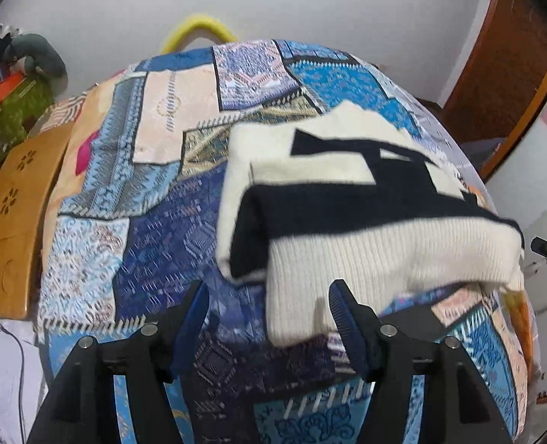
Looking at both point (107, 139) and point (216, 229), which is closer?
point (216, 229)

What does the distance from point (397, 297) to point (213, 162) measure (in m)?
0.275

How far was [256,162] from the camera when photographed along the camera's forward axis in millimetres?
194

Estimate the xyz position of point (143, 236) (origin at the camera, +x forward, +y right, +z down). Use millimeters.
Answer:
(219, -137, 15)

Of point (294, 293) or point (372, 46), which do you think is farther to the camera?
point (372, 46)

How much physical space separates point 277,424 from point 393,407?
12.2cm

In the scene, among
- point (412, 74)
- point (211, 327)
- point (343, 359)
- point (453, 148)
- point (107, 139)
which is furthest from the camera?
point (412, 74)

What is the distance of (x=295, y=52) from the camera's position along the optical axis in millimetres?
491

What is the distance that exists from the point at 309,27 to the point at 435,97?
4.945 ft

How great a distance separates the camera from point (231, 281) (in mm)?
178

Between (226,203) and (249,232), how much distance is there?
41 millimetres

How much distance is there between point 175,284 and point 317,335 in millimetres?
122

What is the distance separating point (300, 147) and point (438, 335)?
0.224 meters

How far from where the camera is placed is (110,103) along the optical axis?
0.372m

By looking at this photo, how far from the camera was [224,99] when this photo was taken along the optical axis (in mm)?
416

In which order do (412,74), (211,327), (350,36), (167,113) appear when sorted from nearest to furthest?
1. (211,327)
2. (167,113)
3. (350,36)
4. (412,74)

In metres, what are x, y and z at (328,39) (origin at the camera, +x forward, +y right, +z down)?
(1.110, 0.352, -1.161)

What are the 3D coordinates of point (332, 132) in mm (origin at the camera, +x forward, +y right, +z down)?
(286, 79, -120)

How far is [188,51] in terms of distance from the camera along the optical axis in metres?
0.501

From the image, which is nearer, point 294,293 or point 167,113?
point 294,293

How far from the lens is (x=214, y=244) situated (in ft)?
0.652

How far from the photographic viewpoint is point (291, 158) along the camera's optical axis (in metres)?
0.200

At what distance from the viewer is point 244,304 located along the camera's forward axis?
0.573ft
